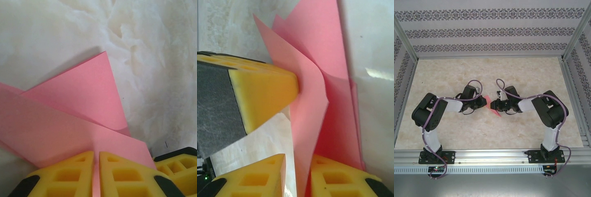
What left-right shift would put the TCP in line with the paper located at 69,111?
That's 14mm left.
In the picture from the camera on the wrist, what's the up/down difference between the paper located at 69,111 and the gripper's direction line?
I'd say 30mm up.
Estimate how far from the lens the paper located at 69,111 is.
84mm, roughly.
